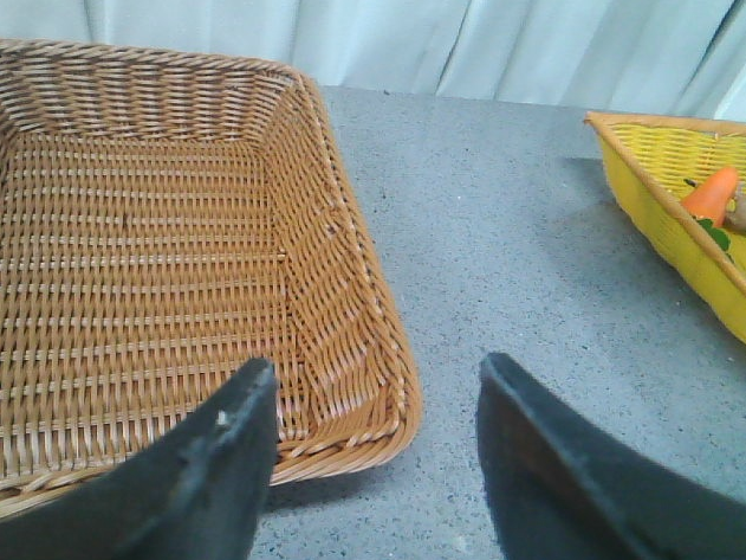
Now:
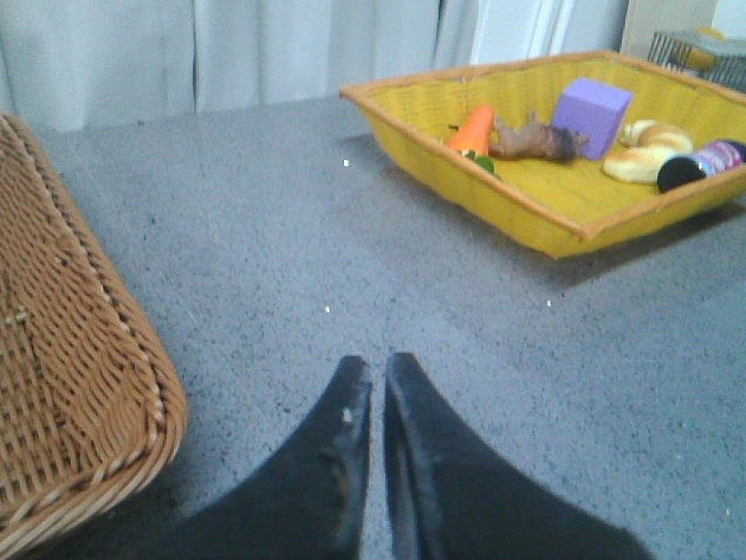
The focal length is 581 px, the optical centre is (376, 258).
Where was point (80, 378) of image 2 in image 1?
[326, 334]
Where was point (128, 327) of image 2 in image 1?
[381, 312]
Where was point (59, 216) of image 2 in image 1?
[337, 188]
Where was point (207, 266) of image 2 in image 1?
[422, 255]
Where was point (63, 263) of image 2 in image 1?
[331, 230]
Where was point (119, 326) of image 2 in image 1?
[375, 309]
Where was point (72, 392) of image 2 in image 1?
[315, 341]
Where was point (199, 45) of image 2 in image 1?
[462, 34]
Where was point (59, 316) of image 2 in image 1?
[317, 273]
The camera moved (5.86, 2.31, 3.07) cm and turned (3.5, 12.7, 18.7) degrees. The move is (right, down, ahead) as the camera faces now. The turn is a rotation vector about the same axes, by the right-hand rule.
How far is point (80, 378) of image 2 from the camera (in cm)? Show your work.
Match in image 1: (326, 334)
Lens distortion: small
With the camera's turn undone = (326, 334) rotated by (-3.5, -12.7, -18.7) degrees = (228, 408)
Parallax in x = 228 − 80 = 148 px
Pixels from centre = 228 − 376 = -148 px
Depth = (focal length × move right − pixels from centre × move ahead) ÷ parallax = (581 × 5.86 − (-148) × 3.07) ÷ 148 = (3404.66 − (-454.36)) ÷ 148 = 3859.02 ÷ 148 = 26.1 cm
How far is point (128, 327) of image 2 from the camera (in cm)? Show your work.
Match in image 1: (381, 312)
Lens distortion: small
With the camera's turn undone = (381, 312) rotated by (-3.5, -12.7, -18.7) degrees = (276, 366)
Parallax in x = 276 − 128 = 148 px
Pixels from centre = 276 − 376 = -100 px
Depth = (focal length × move right − pixels from centre × move ahead) ÷ parallax = (581 × 5.86 − (-100) × 3.07) ÷ 148 = (3404.66 − (-307)) ÷ 148 = 3711.66 ÷ 148 = 25.1 cm
